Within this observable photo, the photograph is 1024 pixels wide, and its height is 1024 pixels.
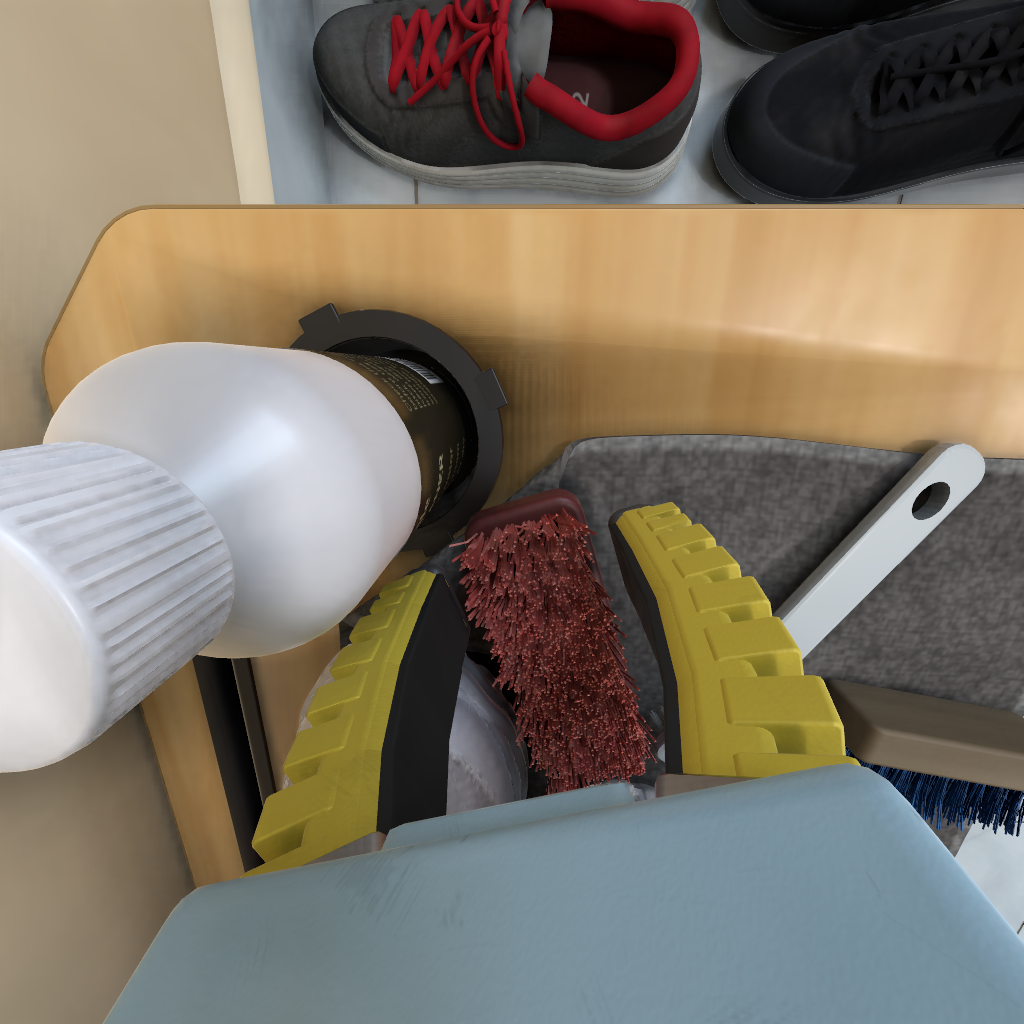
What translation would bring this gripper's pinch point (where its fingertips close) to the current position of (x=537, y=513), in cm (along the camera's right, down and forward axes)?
(0.1, -2.2, 1.1)

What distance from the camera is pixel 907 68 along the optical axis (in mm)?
275

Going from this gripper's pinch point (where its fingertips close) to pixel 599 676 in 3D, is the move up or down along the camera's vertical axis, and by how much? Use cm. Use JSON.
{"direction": "down", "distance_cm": 3.5}

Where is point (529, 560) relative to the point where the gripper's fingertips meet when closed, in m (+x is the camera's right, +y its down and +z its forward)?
(-0.002, -0.008, -0.006)

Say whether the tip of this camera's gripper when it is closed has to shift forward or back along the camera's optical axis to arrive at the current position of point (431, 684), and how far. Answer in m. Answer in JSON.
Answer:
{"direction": "back", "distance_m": 0.030}

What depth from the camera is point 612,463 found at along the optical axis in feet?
0.526

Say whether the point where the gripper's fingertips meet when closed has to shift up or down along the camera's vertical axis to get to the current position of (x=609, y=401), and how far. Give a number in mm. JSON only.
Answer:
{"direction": "up", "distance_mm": 62}

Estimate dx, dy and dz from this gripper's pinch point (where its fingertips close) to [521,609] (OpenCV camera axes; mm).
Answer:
(-4, 10, 8)

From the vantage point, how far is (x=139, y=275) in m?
0.152

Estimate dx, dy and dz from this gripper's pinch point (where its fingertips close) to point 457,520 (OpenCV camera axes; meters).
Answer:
(-0.029, -0.019, 0.033)

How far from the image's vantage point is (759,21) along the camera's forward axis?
308 mm

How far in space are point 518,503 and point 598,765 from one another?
0.103 meters

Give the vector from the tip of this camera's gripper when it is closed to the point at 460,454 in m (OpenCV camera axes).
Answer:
(-0.027, -0.044, 0.025)

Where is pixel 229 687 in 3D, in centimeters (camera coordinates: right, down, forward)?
(-13.9, 8.6, 21.4)

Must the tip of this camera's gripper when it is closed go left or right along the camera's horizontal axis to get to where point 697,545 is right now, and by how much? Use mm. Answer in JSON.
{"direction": "right", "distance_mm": 36}

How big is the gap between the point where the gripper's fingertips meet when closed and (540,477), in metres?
0.042

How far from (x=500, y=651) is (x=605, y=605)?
0.038 metres

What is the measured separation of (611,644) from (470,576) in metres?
0.057

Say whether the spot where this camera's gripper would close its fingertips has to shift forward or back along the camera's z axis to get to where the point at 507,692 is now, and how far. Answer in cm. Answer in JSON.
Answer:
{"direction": "forward", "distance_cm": 5.7}

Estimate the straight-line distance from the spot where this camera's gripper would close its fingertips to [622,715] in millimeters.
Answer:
59
